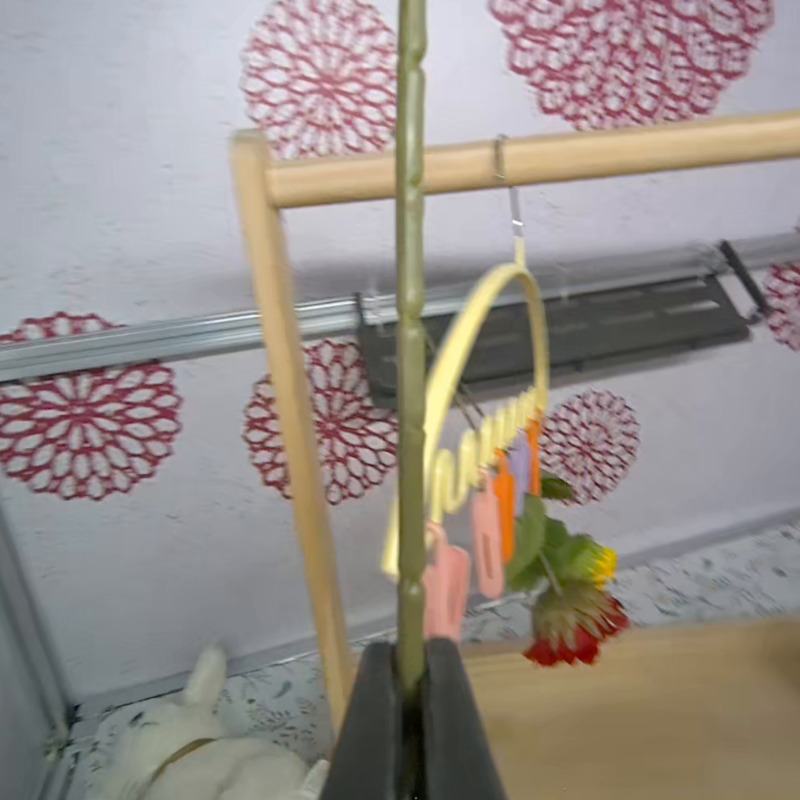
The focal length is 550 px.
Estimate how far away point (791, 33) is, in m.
0.683
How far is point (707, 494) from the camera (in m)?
0.887
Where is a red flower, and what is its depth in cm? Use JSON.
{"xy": [578, 616], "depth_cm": 44.2}
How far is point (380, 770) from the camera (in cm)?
6.6
